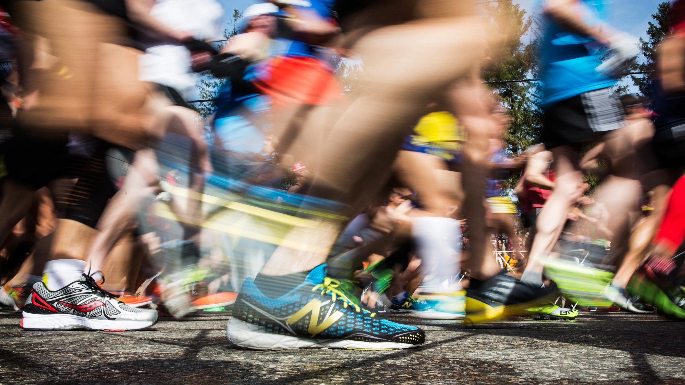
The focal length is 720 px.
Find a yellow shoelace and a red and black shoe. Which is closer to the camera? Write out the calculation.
Yellow shoelace: at (338, 294), depth: about 117.6 cm
Red and black shoe: at (82, 309), depth: about 154.0 cm
Comparison: 117.6 < 154.0
Closer to the camera: yellow shoelace
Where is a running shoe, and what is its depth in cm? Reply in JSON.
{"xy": [312, 319], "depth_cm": 113.1}
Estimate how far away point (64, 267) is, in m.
1.49
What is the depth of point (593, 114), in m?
1.81
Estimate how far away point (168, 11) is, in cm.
104.0
